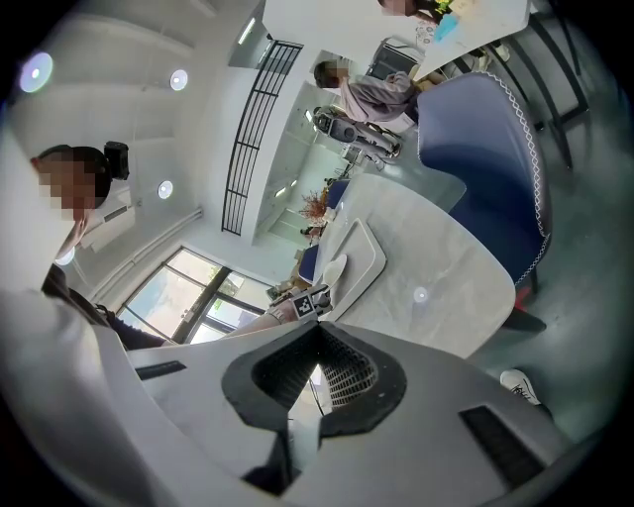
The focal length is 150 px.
Operator: How far from the camera would you say the surface at 216,251 is (m)?
Robot: 4.05m
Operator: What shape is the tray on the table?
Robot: It is a rectangle with rounded corners.
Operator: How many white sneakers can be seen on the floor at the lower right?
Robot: Just one.
Operator: Using depth, how far is the tabletop seen at 436,249 from the tray seen at 366,260 (m)?
Robot: 0.19m
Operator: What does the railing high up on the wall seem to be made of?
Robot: It looks like it is made of black-painted metal.
Operator: Tell me: the tray seen at 366,260 or the tabletop seen at 436,249, which is nearer the camera?
Robot: The tabletop
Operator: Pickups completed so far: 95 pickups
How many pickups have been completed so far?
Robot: So far, 95 pickups have been completed.
